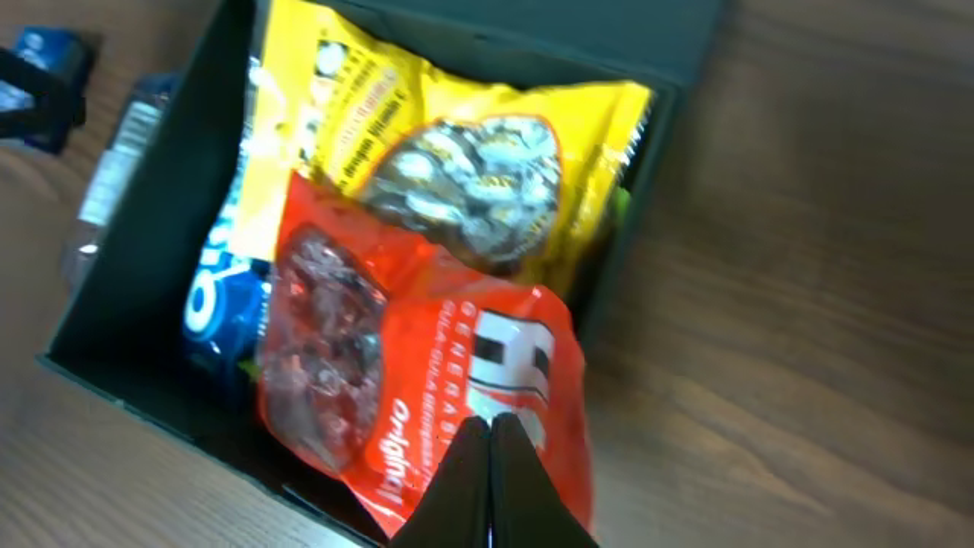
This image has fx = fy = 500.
1. If they were matching objects, which would take up fewer pixels in this wrist-camera shot, the red snack packet at (414, 344) or the crinkly yellow packet at (481, 165)?
the crinkly yellow packet
2. In a re-render with exponential distance fog, which would show stronger contrast, the crinkly yellow packet at (481, 165) or the red snack packet at (414, 344)?
the red snack packet
